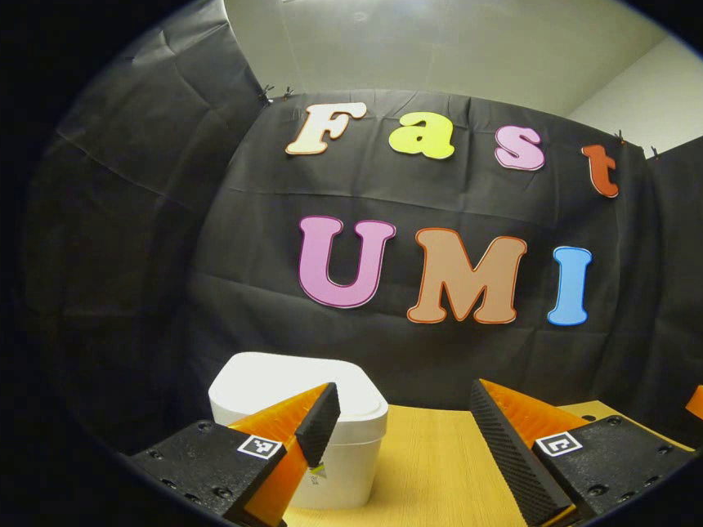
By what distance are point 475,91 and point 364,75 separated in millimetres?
857

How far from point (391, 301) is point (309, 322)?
26.1cm

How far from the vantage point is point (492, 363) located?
24.77 inches

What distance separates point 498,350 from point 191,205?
3.614 ft

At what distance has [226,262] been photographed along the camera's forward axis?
2.739 ft

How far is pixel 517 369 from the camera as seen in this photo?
0.60m

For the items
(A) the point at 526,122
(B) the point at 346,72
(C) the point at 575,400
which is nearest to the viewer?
(C) the point at 575,400

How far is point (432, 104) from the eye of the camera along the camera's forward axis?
2.554 ft

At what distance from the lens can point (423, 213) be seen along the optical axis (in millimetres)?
713

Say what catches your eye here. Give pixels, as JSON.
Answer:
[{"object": "bin", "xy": [341, 463]}]

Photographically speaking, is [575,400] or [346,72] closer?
[575,400]

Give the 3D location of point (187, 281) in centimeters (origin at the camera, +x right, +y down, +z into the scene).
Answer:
(-59.9, 7.2, 79.8)

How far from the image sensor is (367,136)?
805 mm

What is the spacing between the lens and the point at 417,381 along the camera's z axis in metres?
0.68

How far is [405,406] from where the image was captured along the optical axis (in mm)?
678

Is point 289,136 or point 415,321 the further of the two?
point 289,136

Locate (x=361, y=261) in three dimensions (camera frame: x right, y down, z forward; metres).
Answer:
(0.029, -0.008, 0.738)

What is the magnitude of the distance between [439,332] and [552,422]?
0.65 meters
